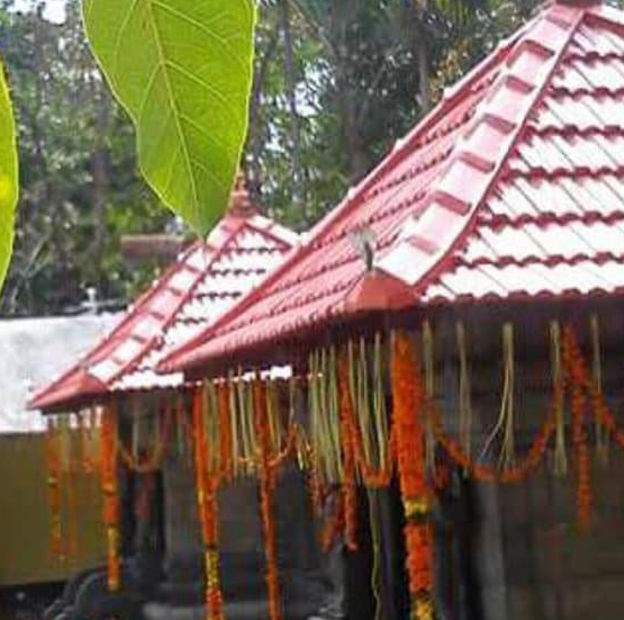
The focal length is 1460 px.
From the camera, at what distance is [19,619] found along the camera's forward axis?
47.5ft

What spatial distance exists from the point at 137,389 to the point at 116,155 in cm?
1102

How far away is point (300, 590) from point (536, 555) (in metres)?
5.54

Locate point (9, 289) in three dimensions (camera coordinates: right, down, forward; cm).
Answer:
(-444, -29, 2160)

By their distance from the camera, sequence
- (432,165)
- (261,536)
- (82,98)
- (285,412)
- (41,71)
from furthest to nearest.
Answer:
1. (82,98)
2. (41,71)
3. (261,536)
4. (285,412)
5. (432,165)

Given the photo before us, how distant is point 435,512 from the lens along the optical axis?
5.21 meters

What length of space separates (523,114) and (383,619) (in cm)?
222

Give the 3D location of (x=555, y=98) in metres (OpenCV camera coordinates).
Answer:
(0.87, -0.76, 5.20)

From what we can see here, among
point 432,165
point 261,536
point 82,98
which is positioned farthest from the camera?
point 82,98

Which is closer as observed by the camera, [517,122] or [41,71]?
[517,122]

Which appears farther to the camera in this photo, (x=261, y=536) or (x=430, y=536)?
(x=261, y=536)

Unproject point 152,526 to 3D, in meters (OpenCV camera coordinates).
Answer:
(-1.19, 1.61, 10.88)

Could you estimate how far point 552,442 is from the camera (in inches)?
188

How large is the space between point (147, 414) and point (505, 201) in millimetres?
6302

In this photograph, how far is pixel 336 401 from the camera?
17.2 ft

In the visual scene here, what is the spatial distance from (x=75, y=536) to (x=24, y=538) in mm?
628

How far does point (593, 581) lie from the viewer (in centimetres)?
485

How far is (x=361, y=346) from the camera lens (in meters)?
4.91

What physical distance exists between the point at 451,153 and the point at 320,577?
5.83m

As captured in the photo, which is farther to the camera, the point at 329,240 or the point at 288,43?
the point at 288,43

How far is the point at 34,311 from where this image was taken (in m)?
21.7

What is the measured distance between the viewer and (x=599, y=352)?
4.71 meters

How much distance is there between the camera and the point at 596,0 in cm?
587
